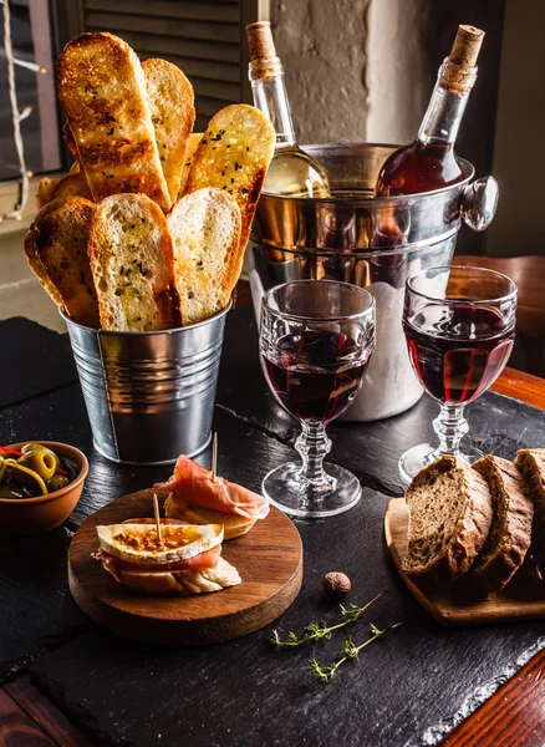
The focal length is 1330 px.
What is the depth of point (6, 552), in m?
0.897
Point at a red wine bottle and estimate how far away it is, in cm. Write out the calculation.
Location: (436, 127)
Edges: (407, 193), (479, 29)
Size in pixels = sqrt((479 - 407)^2 + (193 - 29)^2) = 179 px
Actual size ≈ 13.7 cm
Distance = focal length * actual size / size in pixels = 1330 * 13.7 / 179 = 101.8 cm
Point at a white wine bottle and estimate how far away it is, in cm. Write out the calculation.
Location: (278, 111)
Edges: (253, 24), (301, 196)
Size in pixels = sqrt((301 - 253)^2 + (196 - 24)^2) = 179 px
Actual size ≈ 14.1 cm
Distance = focal length * actual size / size in pixels = 1330 * 14.1 / 179 = 104.8 cm
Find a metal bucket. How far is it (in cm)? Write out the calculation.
Location: (366, 252)
Edges: (354, 145), (386, 416)
Size in pixels = sqrt((386 - 354)^2 + (416 - 145)^2) = 273 px
Actual size ≈ 21.0 cm
Distance = focal length * actual size / size in pixels = 1330 * 21.0 / 273 = 102.3 cm
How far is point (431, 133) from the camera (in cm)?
100.9
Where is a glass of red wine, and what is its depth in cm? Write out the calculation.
Location: (315, 385)
Edges: (310, 517), (317, 280)
Size in pixels = sqrt((317 - 310)^2 + (517 - 280)^2) = 237 px
Actual size ≈ 16.6 cm
Distance = focal length * actual size / size in pixels = 1330 * 16.6 / 237 = 93.2 cm
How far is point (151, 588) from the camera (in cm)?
82.0
